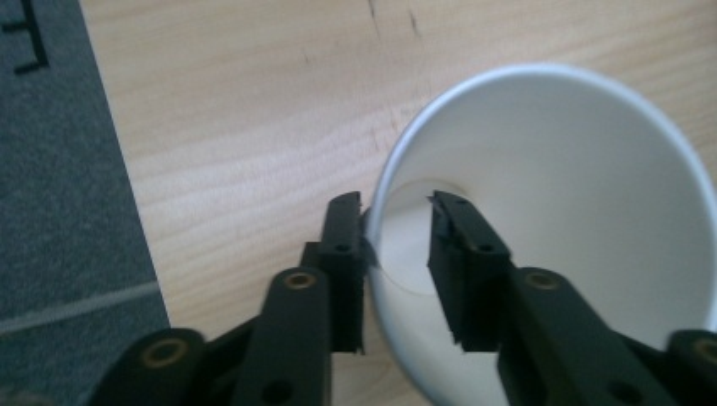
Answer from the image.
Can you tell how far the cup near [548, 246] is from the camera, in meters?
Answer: 0.178 meters.
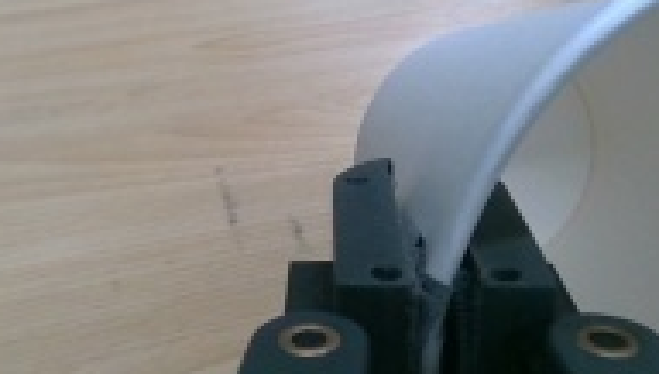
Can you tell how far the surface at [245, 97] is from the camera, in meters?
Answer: 0.311 meters.
